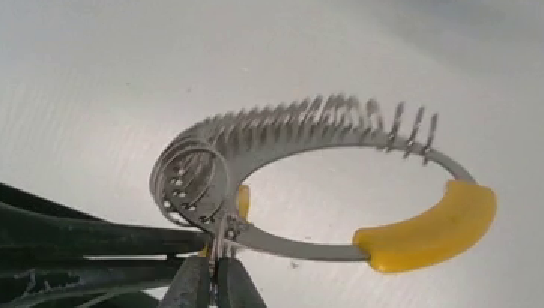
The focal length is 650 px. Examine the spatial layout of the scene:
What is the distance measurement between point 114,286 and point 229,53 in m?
0.23

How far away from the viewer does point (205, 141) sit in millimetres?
182

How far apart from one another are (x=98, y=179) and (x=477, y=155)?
0.22 meters

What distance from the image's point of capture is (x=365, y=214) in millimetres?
361

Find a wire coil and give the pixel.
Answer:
(286, 122)

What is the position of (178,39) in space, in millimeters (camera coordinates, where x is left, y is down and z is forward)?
(53, -63, 361)

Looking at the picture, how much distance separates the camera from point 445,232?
0.19 m

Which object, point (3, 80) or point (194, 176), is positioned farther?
point (3, 80)

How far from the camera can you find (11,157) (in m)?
0.41

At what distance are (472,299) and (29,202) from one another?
0.26 meters

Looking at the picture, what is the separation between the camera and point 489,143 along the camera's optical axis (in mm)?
336

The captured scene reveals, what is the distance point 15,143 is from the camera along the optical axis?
0.40 meters

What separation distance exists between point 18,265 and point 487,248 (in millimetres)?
272

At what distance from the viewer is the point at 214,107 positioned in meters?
0.37

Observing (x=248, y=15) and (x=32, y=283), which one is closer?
(x=32, y=283)

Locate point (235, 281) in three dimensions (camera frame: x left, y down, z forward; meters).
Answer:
(0.007, 0.025, 0.125)

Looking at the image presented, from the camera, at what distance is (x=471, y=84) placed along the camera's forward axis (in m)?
0.33

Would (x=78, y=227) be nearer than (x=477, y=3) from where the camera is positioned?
Yes
